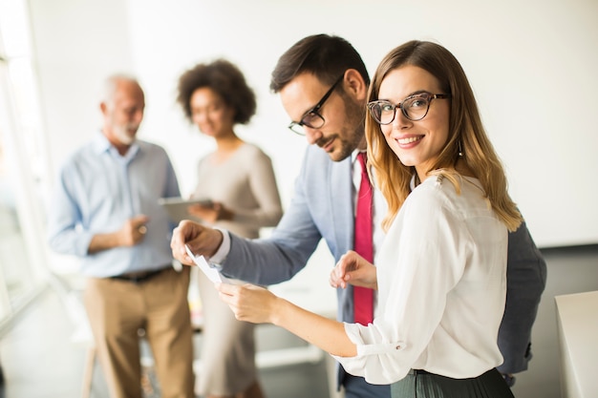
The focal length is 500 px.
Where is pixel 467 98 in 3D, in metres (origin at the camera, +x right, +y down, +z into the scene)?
(0.34, -0.20, 0.99)

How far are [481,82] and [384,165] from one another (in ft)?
1.30

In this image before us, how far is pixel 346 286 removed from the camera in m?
1.37

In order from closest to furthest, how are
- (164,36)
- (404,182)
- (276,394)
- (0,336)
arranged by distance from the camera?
(404,182) → (164,36) → (276,394) → (0,336)

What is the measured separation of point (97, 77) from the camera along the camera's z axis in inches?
102

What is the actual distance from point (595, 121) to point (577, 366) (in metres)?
0.62

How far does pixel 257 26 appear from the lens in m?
1.71

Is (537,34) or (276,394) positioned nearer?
(537,34)

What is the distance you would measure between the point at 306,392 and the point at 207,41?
6.76ft

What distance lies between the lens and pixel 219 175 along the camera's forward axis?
221 centimetres

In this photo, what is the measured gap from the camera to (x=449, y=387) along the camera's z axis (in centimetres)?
107

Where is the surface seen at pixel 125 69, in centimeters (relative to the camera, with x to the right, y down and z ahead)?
(-85, -64, 245)

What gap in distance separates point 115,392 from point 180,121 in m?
1.40

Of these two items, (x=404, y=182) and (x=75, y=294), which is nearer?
(x=404, y=182)

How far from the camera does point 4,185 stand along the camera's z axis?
4.93 m

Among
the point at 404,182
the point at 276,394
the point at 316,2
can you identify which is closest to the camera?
the point at 404,182

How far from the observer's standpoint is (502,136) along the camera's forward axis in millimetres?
1306

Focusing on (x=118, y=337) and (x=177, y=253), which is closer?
(x=177, y=253)

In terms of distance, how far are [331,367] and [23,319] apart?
142 inches

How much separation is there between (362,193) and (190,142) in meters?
1.29

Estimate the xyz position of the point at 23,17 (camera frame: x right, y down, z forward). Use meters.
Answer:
(-1.35, -0.89, 2.42)

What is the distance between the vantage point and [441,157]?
3.28ft

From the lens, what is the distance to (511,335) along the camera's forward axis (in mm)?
1273
